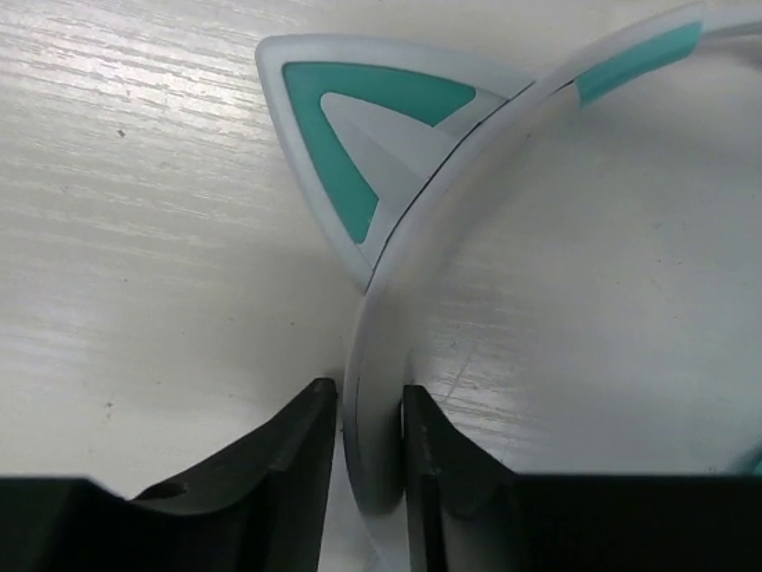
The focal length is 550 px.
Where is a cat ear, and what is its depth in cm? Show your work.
Position in the image: (369, 112)
Edges: (269, 38), (435, 172)
Size in pixels = √((435 − 269)² + (172 − 38)²) = 213 px
True size ≈ 4.7 cm
Depth = focal length × true size ÷ size in pixels = 550 × 4.7 ÷ 213 = 12.1 cm
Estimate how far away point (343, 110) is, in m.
0.122
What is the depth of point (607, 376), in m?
0.157
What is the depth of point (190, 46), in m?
0.119
